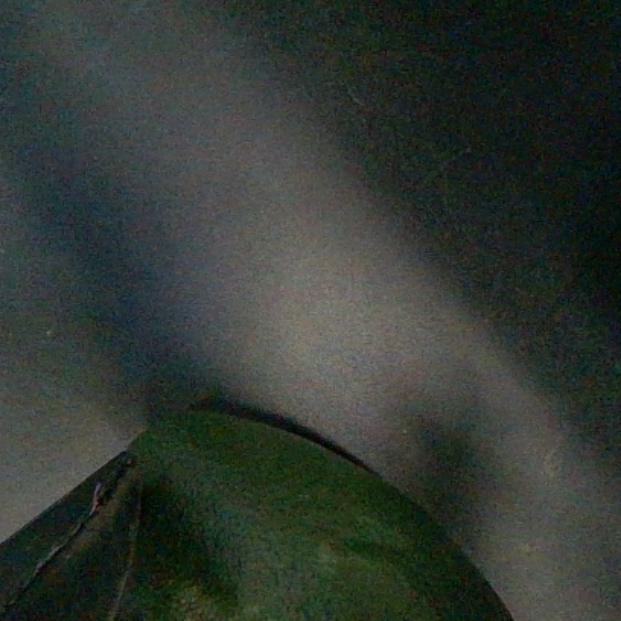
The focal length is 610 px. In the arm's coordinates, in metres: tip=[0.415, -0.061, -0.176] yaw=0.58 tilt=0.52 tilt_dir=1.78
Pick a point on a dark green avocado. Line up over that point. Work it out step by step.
Dark green avocado: at (308, 582)
Spot straight below the gripper: (352, 449)
Gap right in the image ≈ -0.015 m
Gap up in the image ≈ -0.010 m
Image right, in the arm's axes = (cos(yaw), sin(yaw)) = (cos(0.58), sin(0.58)) = (0.836, 0.548)
Image up, in the arm's axes = (-sin(yaw), cos(yaw)) = (-0.548, 0.836)
Move = gap right × image right + gap up × image up = -0.015 × (0.836, 0.548) + (-0.010) × (-0.548, 0.836) = (-0.007, -0.017) m
New position = tip + move = (0.415, -0.061) + (-0.007, -0.017) = (0.408, -0.078) m
Length of the move = √((-0.007)² + (-0.017)²) = 0.018 m
Lined up already (within 0.02 m)? 0.018 < 0.02, so yes
